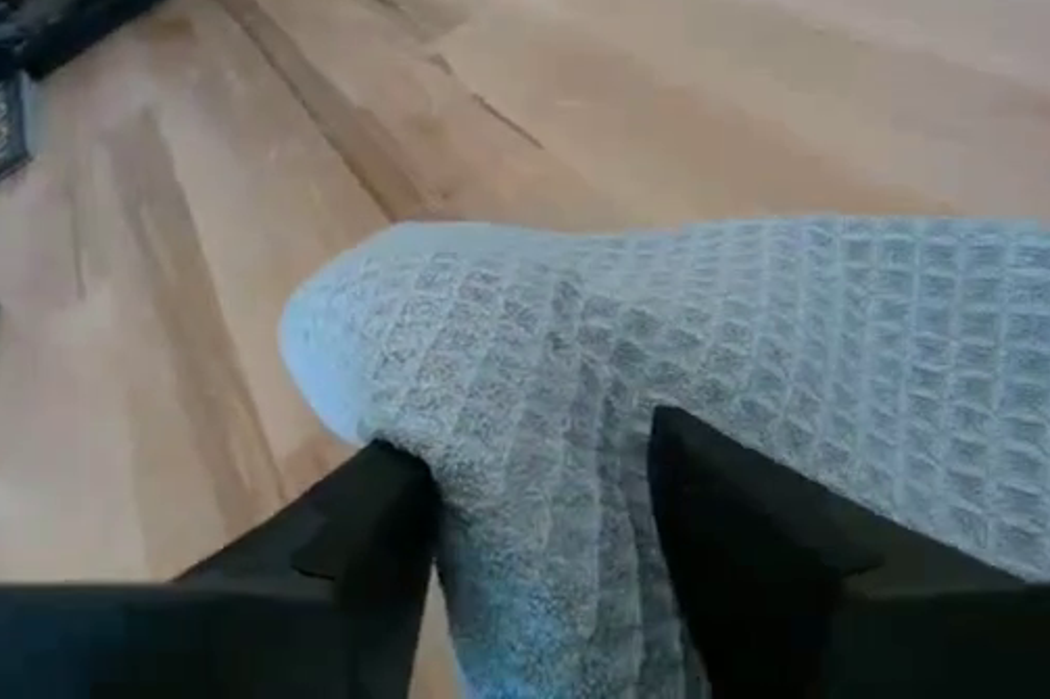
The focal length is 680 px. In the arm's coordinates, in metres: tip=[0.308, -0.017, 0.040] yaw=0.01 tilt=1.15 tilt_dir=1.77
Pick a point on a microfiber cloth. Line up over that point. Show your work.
Microfiber cloth: at (900, 351)
Spot straight below the gripper: (549, 438)
Gap right in the picture ≈ 0.061 m
Gap up in the picture ≈ 0.021 m
Picture right, in the arm's axes = (cos(yaw), sin(yaw)) = (cos(0.01), sin(0.01)) = (1.000, 0.010)
Picture up, in the arm's axes = (-sin(yaw), cos(yaw)) = (-0.010, 1.000)
Move = gap right × picture right + gap up × picture up = 0.061 × (1.000, 0.010) + 0.021 × (-0.010, 1.000) = (0.061, 0.022) m
Goal = tip + move = (0.308, -0.017) + (0.061, 0.022) = (0.369, 0.005) m
Length of the move = √(0.061² + 0.022²) = 0.065 m
Lined up before moving (within 0.02 m)? 0.065 ≥ 0.02, so no
